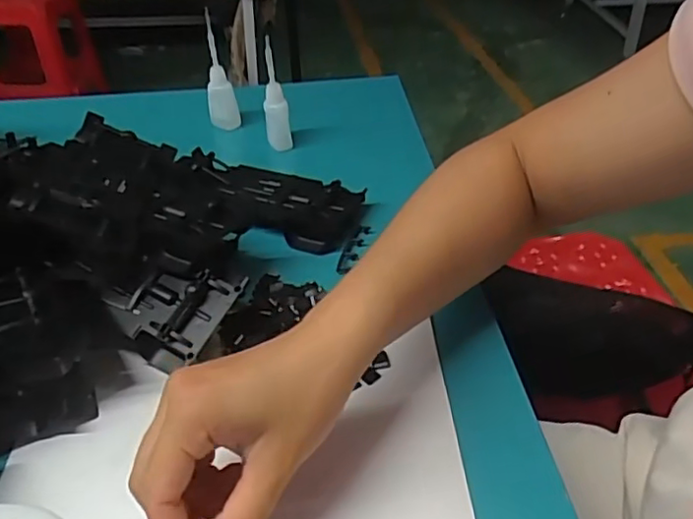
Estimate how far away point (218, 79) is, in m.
0.633
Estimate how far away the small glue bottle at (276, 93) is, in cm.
61.2
